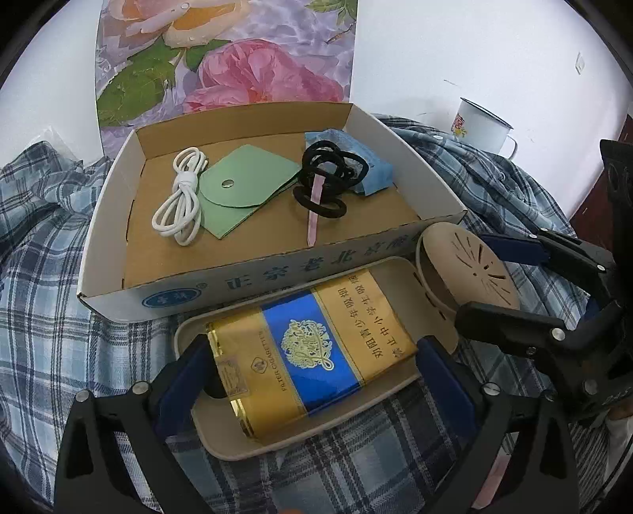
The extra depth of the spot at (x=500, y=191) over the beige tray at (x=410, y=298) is 2.6 inches.
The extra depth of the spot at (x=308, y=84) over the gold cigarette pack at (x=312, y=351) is 4.5 inches.
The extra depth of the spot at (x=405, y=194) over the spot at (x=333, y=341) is 3.9 inches.
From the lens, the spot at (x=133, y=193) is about 6.2 inches away.
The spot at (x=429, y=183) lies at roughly 6.7 inches from the camera.
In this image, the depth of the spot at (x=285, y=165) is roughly 7.5 inches.
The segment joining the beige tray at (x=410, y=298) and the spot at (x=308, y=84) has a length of 9.4 inches.
